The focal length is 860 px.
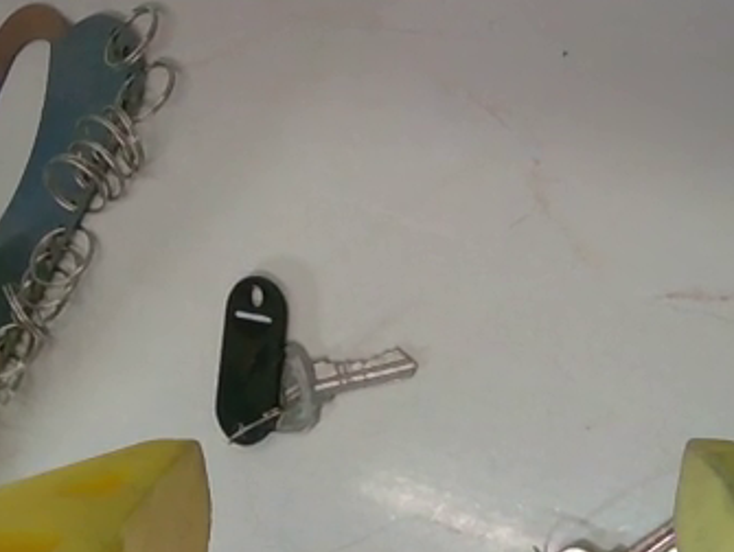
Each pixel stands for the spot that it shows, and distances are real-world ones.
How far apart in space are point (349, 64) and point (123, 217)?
0.097m

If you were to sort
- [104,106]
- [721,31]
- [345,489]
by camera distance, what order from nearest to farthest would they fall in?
1. [721,31]
2. [345,489]
3. [104,106]

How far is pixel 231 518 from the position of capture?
268mm

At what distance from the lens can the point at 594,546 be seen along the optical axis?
0.682 feet

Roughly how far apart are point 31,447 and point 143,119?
123 millimetres

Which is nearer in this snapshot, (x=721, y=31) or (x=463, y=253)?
(x=721, y=31)

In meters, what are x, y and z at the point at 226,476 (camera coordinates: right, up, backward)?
(-0.041, -0.059, -0.267)

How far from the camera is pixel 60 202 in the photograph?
30.0cm

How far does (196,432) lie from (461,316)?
98mm

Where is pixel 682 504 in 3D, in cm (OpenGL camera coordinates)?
(3.4, -2.5, -9.4)

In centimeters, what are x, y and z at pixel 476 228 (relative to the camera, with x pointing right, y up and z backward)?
(2.8, 1.2, -21.9)

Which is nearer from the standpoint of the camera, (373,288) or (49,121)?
(373,288)

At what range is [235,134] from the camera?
0.259 metres

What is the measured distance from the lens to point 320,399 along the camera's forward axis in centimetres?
24.6

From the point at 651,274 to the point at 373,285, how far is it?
0.247 ft

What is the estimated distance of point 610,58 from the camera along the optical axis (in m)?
0.197

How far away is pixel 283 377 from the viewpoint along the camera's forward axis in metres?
0.252

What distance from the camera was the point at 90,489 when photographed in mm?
84

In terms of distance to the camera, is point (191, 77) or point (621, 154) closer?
point (621, 154)

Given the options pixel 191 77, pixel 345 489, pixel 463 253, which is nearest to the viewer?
pixel 463 253

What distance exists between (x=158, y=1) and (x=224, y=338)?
0.359 feet

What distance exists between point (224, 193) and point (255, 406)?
2.49 inches

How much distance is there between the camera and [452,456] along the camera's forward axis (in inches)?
8.92
